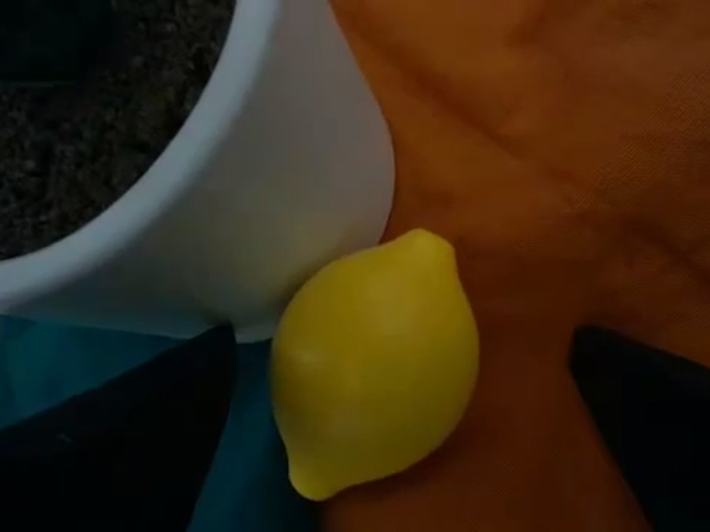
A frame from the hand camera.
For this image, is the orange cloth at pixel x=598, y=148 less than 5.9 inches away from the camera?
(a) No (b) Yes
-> b
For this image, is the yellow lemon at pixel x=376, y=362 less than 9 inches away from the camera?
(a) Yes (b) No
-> a
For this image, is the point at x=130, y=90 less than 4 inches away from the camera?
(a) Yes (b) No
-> a
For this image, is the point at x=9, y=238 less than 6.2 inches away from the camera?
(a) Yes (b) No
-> a
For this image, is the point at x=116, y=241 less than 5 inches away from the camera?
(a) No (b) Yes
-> b
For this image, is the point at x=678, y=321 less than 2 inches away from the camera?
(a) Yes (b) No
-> b
